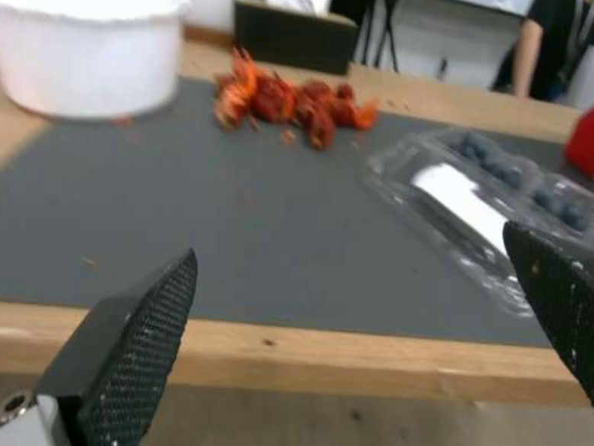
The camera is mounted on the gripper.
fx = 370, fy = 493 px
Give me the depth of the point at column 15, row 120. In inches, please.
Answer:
The camera is 15.6 inches from the point at column 15, row 120.
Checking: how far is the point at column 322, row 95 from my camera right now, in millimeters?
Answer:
533 millimeters, roughly.
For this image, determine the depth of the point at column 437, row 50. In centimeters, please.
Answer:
About 288.1 centimeters.
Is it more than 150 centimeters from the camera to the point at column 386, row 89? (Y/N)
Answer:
N
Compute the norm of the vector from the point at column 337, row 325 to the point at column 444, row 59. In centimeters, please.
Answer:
Around 309.0 centimeters, point to point.
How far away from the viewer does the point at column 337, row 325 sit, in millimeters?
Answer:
Close to 255 millimeters.
